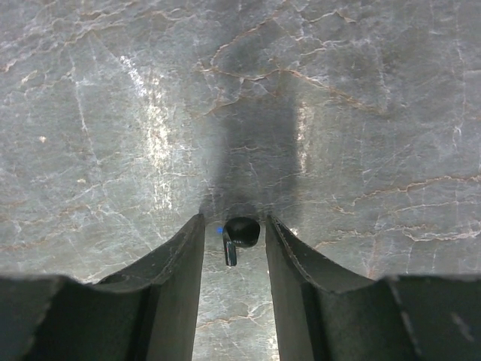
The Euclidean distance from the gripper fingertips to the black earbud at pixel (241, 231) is 0.6 centimetres.
